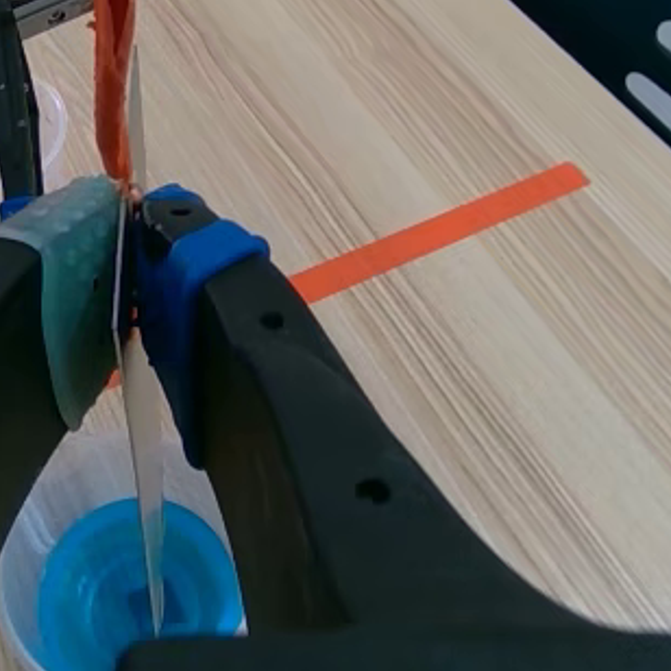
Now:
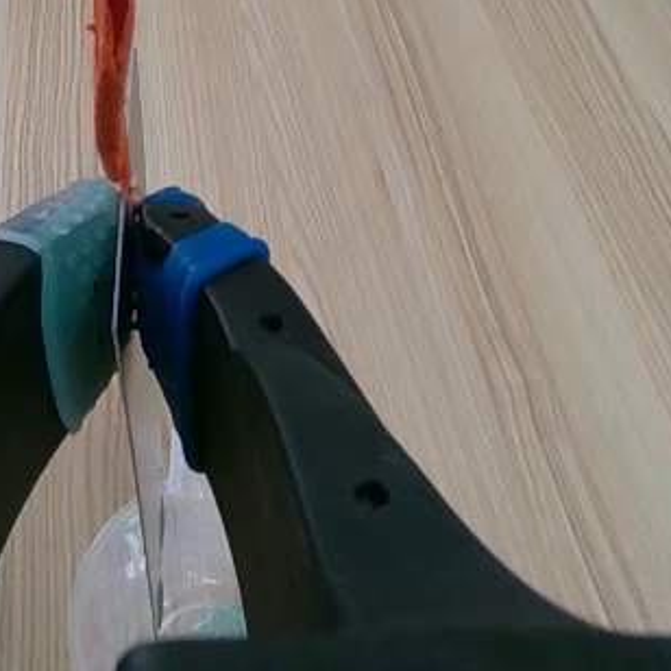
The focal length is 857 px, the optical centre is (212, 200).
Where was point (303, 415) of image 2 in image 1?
on the gripper
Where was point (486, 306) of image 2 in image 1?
[168, 5]
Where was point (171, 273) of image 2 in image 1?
on the gripper
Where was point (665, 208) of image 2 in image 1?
out of view
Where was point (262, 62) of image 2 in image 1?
out of view
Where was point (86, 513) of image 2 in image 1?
out of view
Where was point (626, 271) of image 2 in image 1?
out of view
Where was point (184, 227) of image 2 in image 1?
on the gripper
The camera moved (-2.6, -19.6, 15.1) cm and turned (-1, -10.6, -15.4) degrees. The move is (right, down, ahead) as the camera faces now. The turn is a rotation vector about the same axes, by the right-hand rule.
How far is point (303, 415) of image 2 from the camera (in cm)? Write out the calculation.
Match in image 1: it moves with the camera, so can't triangulate
Depth by eye ≈ 7.4 cm
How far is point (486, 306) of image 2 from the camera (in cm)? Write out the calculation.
Match in image 1: (168, 5)
Lens distortion: small
Corrected for the turn = (168, 5) rotated by (1, 10.6, 15.4) degrees = (382, 3)
Shift in y = 3 - 306 = -303 px
Pixels from centre = 3 - 200 = -197 px
Depth = (focal length * move down - pixels from centre * move ahead) / shift = (857 * (-19.6) - (-197) * 15.1) / (-303) = (-16797.2 - (-2974.7)) / (-303) = -13822.5 / (-303) = 45.6 cm
